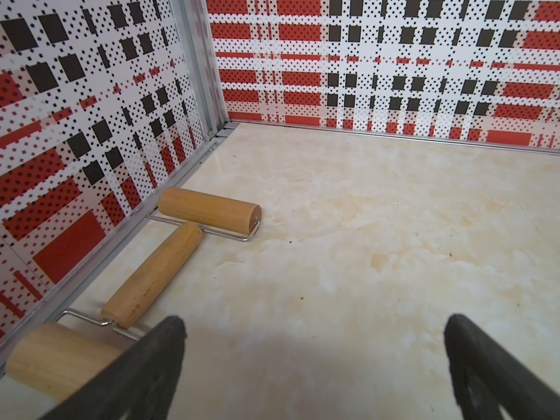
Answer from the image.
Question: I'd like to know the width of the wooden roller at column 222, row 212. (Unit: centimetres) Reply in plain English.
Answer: Somewhere near 2.9 cm.

